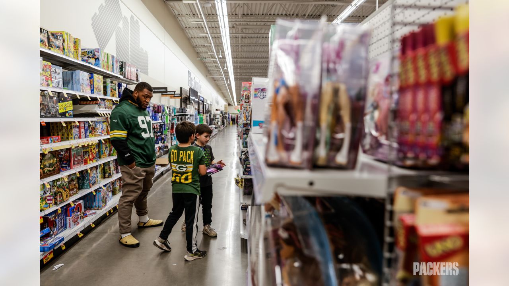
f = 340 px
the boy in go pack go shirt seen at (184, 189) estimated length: 1.37 m.
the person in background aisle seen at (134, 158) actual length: 1.73 m.
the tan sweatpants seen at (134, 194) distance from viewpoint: 3.70 m.
